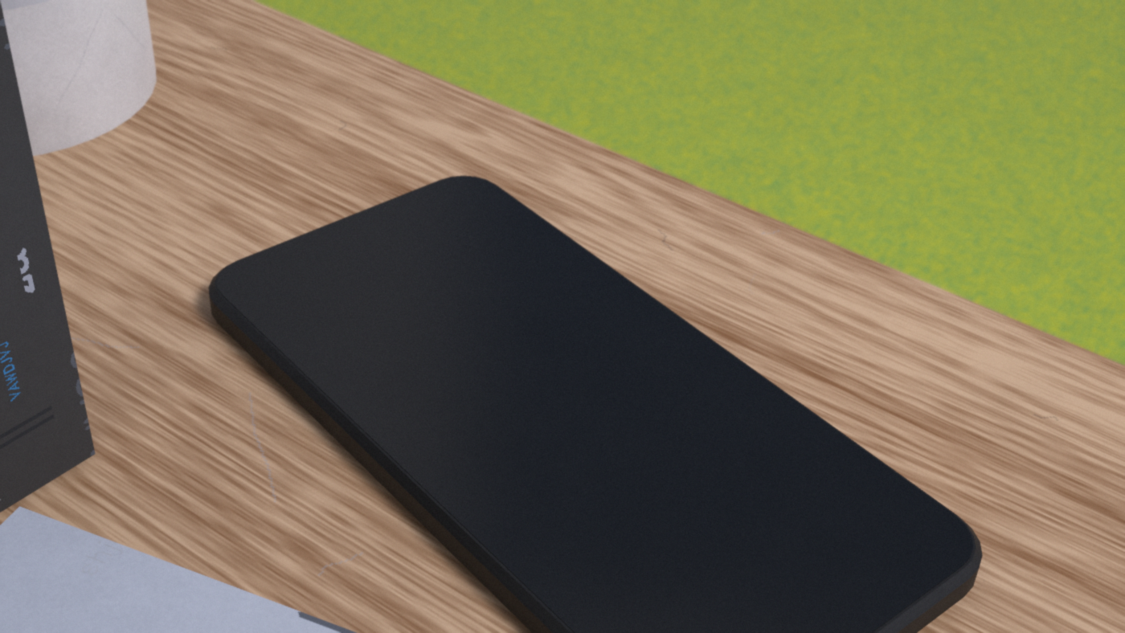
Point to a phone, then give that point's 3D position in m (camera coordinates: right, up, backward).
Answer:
(583, 430), at (0.004, -0.022, -0.286)

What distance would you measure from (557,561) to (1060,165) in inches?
82.40

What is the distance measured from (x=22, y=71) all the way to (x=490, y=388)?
15.0cm

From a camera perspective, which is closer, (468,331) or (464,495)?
(464,495)

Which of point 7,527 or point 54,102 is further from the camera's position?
point 54,102

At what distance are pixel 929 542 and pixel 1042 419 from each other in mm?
56

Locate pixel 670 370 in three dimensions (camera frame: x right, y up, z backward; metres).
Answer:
(0.022, -0.011, -0.301)

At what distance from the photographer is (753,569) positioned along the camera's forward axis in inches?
10.20

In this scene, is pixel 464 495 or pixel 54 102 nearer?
pixel 464 495

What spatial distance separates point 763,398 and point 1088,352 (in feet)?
0.27

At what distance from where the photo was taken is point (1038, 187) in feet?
7.03

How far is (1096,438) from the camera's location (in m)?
0.30

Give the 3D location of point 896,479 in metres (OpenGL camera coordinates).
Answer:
(0.063, -0.031, -0.279)

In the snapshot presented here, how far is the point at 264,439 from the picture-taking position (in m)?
0.29

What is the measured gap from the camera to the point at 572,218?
35.8 cm

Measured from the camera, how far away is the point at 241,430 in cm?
29.4

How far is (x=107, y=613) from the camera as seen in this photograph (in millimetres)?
221

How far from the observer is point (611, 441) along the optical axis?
0.930ft
